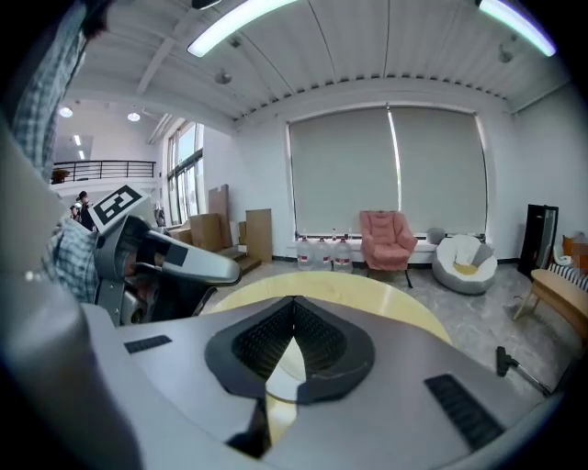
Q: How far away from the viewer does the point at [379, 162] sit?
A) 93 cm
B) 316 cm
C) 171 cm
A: C
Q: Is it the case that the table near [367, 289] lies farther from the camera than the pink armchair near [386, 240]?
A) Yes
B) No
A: B
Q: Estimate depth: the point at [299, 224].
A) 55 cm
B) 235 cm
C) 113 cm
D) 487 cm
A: B
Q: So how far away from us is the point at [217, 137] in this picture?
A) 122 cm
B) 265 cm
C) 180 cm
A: B
